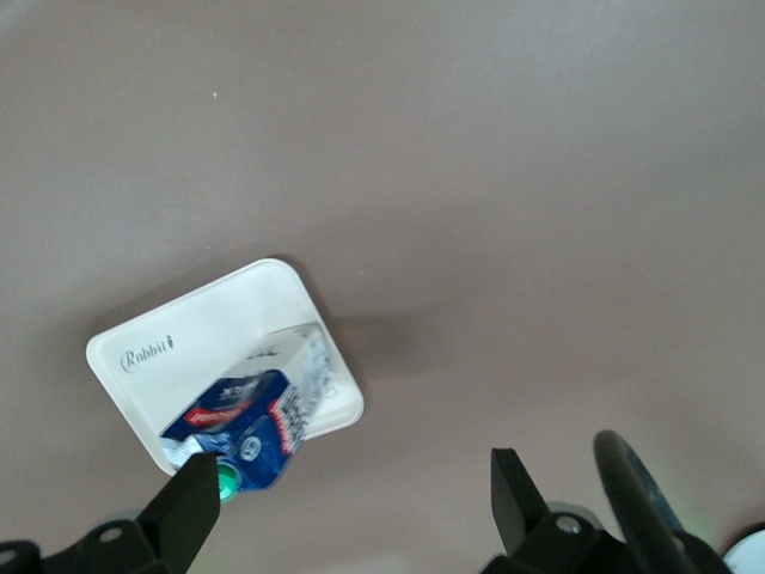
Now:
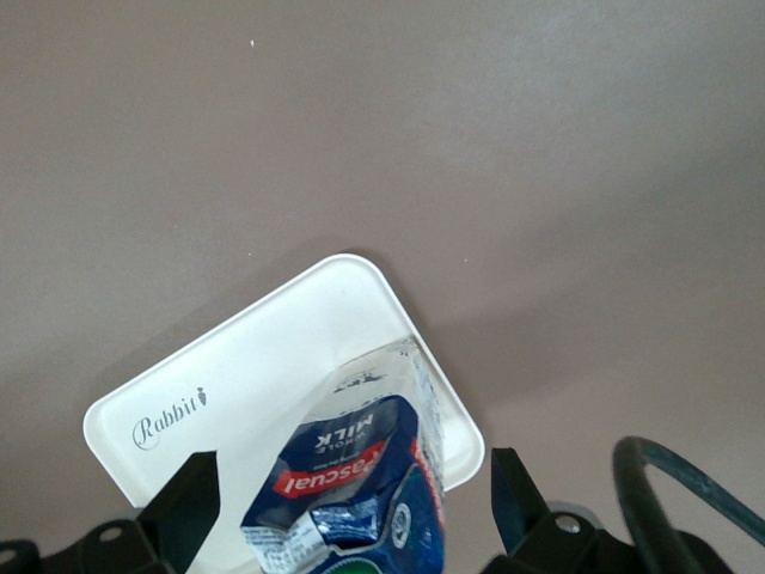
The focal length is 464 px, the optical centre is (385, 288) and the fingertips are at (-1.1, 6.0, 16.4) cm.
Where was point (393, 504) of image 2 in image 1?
[244, 436]
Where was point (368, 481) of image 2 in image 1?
[231, 423]
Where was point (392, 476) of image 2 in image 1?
[246, 422]
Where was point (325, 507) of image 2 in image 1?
[201, 433]
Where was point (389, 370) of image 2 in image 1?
[286, 348]
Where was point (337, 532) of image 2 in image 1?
[208, 447]
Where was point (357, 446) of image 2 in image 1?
[241, 400]
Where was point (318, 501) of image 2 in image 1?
[201, 429]
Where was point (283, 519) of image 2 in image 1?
[182, 436]
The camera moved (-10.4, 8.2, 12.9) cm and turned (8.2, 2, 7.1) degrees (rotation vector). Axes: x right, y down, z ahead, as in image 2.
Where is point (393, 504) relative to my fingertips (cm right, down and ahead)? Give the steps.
In image 1: (244, 436)
Lens distortion: small
Without the rotation = (244, 436) rotated by (-8.2, -2, -7.1) degrees = (242, 534)
Shift in x = 242 - 393 = -151 px
Pixels from centre = 242 - 385 = -143 px
Depth = (focal length · move right - pixels from centre · move ahead) / shift = (464 · (-10.4) - (-143) · 12.9) / (-151) = (-4825.6 - (-1844.7)) / (-151) = -2980.9 / (-151) = 19.7 cm
Right of the camera = (x - centre x) · depth / focal length = (393 - 385) · 19.7 / 464 = 0.3 cm
Down from the camera = (y - centre y) · depth / focal length = (504 - 288) · 19.7 / 464 = 9.2 cm
Offset = (right, down, depth) - fingertips = (0.3, 9.2, 19.7) - (-1.1, 6.0, 16.4) = (1.4, 3.2, 3.3) cm
If I closed now, would that point be between the fingertips? no
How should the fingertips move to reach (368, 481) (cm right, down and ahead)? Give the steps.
In image 1: (231, 423)
Lens distortion: small
Without the rotation = (231, 423) rotated by (-8.2, -2, -7.1) degrees = (227, 522)
Shift in x = 227 - 368 = -141 px
Pixels from centre = 227 - 385 = -158 px
Depth = (focal length · move right - pixels from centre · move ahead) / shift = (464 · (-10.4) - (-158) · 12.9) / (-141) = (-4825.6 - (-2038.2)) / (-141) = -2787.4 / (-141) = 19.8 cm
Right of the camera = (x - centre x) · depth / focal length = (368 - 385) · 19.8 / 464 = -0.7 cm
Down from the camera = (y - centre y) · depth / focal length = (481 - 288) · 19.8 / 464 = 8.2 cm
Offset = (right, down, depth) - fingertips = (-0.7, 8.2, 19.8) - (-1.1, 6.0, 16.4) = (0.4, 2.2, 3.4) cm
If I closed now, would that point be between the fingertips? no
